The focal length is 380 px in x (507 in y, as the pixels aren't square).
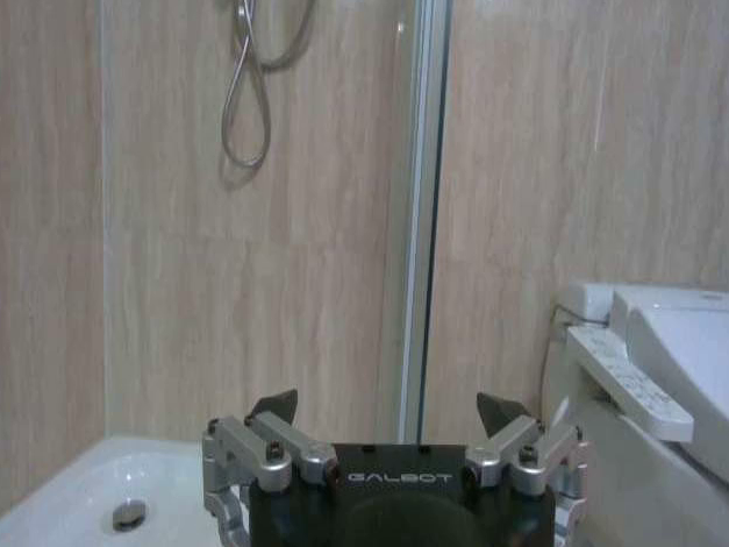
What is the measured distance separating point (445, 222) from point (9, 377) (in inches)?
40.00

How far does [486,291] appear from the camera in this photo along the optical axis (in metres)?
1.025

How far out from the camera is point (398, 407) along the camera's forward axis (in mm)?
639

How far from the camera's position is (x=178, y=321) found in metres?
1.046

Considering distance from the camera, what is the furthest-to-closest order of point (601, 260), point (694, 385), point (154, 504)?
point (601, 260), point (154, 504), point (694, 385)

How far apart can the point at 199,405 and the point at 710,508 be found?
1.102 meters

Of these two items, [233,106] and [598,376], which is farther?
[233,106]

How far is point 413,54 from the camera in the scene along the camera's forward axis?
2.004 feet

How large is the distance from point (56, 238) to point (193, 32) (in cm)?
50.2

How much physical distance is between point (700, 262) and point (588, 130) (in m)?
0.415

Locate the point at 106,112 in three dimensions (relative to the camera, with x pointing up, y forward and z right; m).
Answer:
(0.319, 1.002, -0.680)

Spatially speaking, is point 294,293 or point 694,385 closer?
point 694,385

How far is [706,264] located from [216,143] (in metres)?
1.349

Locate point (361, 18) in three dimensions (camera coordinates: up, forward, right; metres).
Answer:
(0.498, 0.980, -0.007)

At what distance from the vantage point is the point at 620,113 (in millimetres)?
988

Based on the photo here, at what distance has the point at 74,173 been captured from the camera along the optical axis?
3.046 feet

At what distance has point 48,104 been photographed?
0.847 m

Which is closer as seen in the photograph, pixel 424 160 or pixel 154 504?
pixel 424 160

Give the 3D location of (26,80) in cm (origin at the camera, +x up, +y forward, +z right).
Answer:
(29.9, 79.5, -70.2)

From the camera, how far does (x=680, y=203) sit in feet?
3.287

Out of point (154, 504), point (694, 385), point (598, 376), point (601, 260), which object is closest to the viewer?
point (694, 385)

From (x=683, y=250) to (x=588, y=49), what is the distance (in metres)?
0.485

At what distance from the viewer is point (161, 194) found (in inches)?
40.09
